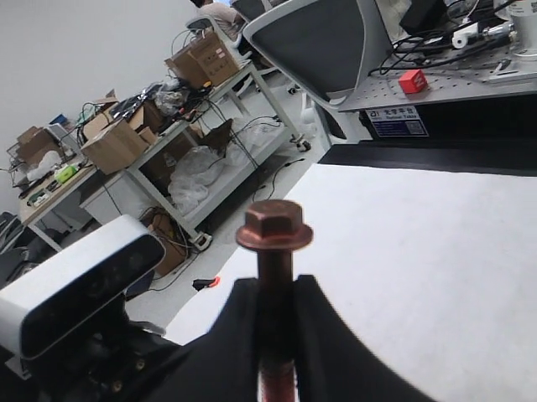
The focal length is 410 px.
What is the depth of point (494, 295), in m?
0.411
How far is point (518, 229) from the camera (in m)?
0.454
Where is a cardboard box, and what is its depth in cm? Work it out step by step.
Pixel: (118, 146)
Edges: (96, 166), (132, 129)
Size in the image = √((132 − 96)² + (166 − 129)²) = 52 px
Actual size ≈ 24.6 cm
Depth = focal length × actual size ÷ size in the image = 410 × 24.6 ÷ 52 = 194.0 cm
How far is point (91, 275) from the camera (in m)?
0.179
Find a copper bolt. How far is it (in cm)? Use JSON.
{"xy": [274, 230], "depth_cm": 10.1}
